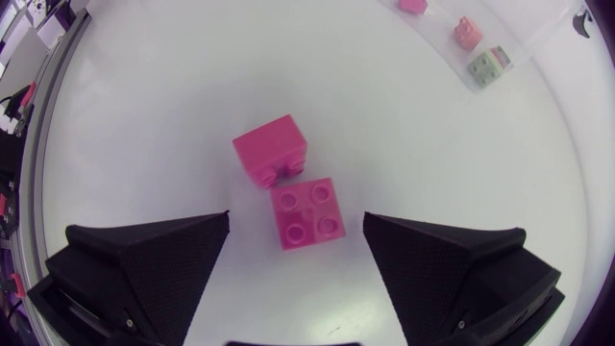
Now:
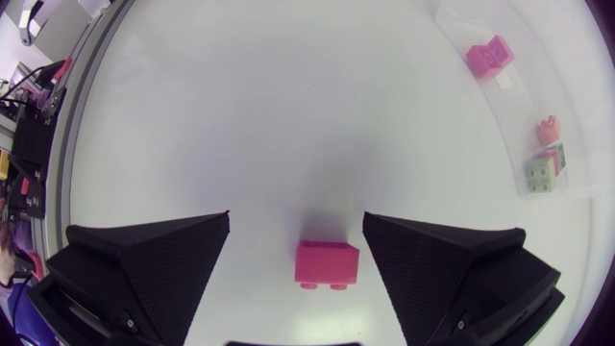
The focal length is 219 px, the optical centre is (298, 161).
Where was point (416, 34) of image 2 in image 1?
out of view
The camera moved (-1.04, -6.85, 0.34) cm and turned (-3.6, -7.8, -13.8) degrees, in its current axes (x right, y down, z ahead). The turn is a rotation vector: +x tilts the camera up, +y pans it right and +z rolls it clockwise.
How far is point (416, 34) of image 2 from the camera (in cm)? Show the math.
Same point in image 1: out of view, so can't triangulate
Estimated depth ≈ 17.4 cm
